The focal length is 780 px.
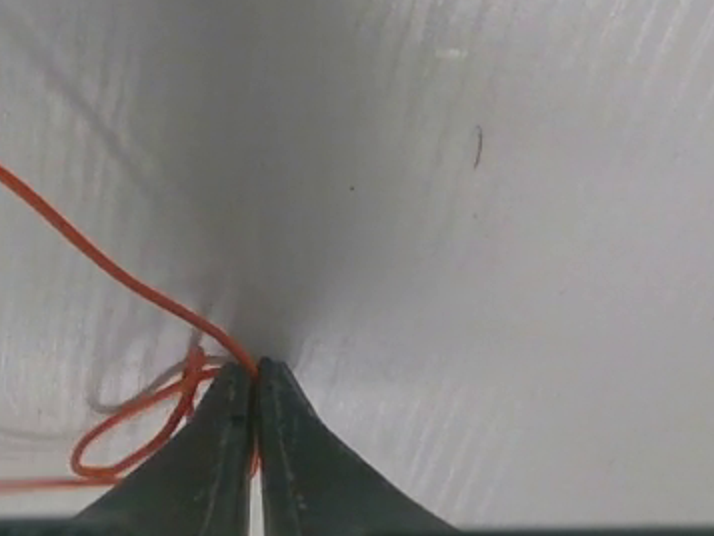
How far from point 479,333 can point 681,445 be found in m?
0.05

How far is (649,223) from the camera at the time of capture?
14.1 centimetres

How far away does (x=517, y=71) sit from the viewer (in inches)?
4.90

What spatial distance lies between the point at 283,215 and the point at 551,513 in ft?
0.31

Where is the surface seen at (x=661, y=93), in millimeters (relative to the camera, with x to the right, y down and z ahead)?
(47, -27, 129)

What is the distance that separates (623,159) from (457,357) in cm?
4.6

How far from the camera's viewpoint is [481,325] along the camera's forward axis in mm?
148

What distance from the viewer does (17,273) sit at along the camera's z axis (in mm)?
133

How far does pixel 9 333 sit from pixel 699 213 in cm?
12.5

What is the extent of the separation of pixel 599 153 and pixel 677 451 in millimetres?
73

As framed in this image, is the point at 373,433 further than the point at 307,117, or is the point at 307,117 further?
the point at 373,433

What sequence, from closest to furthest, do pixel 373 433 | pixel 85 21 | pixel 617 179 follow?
1. pixel 85 21
2. pixel 617 179
3. pixel 373 433

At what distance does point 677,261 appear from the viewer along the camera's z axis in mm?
145

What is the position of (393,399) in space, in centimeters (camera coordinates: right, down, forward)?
(0.7, 2.6, 15.6)

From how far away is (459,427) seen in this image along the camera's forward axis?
0.528 ft

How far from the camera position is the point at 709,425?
0.545 feet

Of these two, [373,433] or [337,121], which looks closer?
[337,121]

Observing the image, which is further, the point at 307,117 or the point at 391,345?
the point at 391,345

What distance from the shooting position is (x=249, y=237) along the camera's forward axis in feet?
0.44

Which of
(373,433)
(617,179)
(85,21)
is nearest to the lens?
(85,21)

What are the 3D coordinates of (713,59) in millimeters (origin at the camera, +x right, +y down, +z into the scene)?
(54, -32, 127)

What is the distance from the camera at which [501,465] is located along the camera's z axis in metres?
0.17
